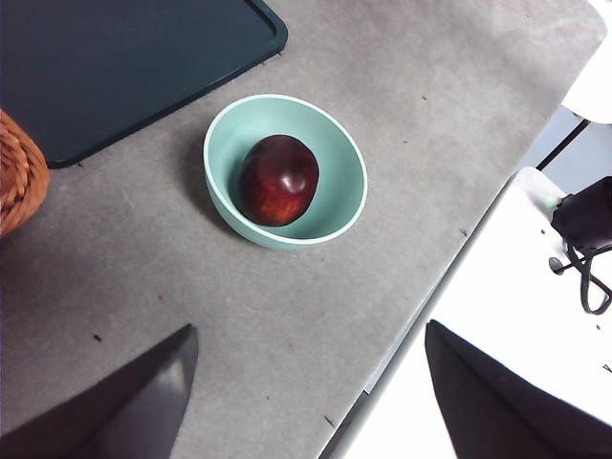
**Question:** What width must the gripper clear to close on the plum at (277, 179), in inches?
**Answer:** 2.1 in

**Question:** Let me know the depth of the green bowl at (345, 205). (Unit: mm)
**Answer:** 340 mm

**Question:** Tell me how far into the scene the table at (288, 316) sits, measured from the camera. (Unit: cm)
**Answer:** 31.8 cm

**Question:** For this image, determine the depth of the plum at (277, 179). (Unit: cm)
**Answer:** 29.7 cm

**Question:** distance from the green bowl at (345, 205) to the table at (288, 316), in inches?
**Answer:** 3.8 in

